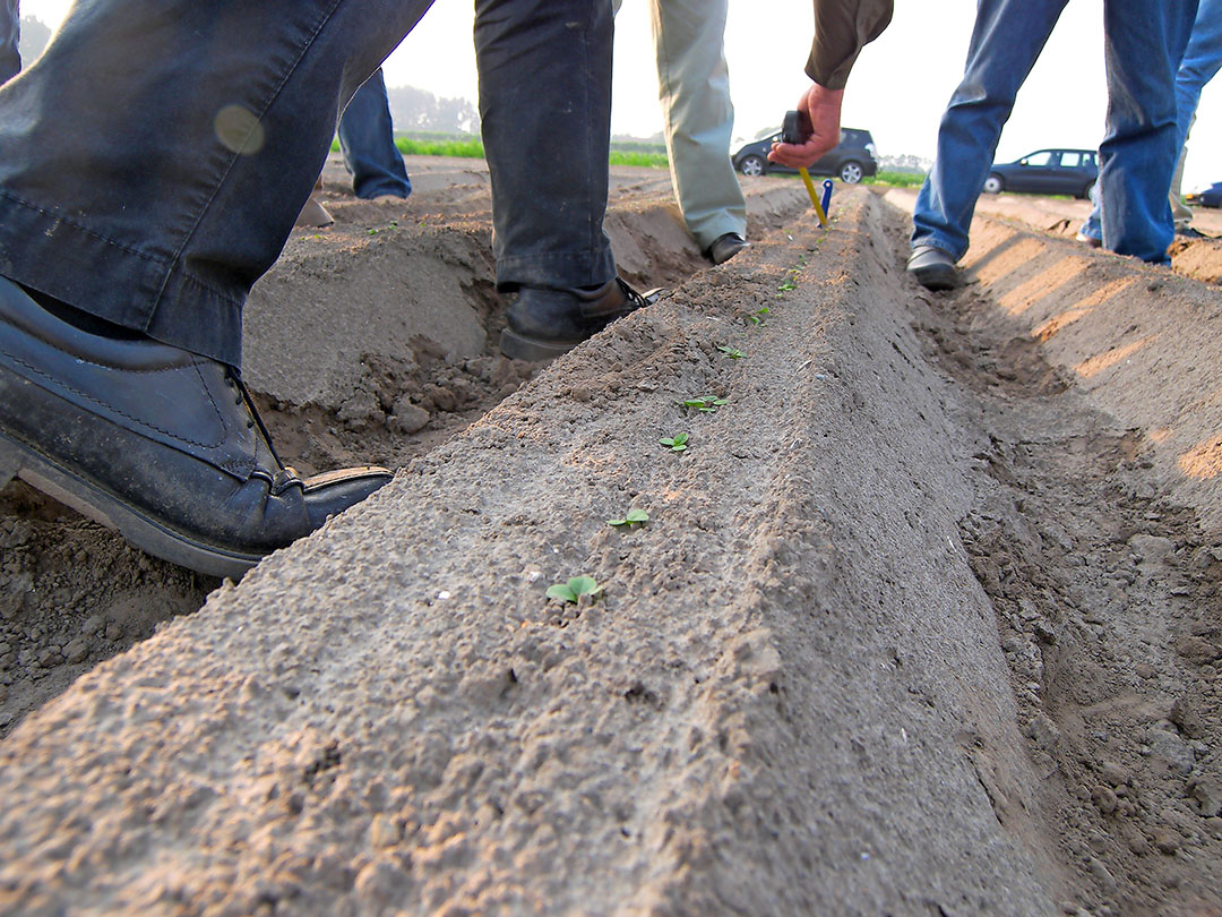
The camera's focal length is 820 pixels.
[request] What would the black leather boot near [565, 317] measure tip to tip in cm?
[reply] around 24.6 cm
[request] Please tell me the depth of the black leather boot near [565, 317] as seen from the camera. Measure in cm.
[reply] around 119.5 cm
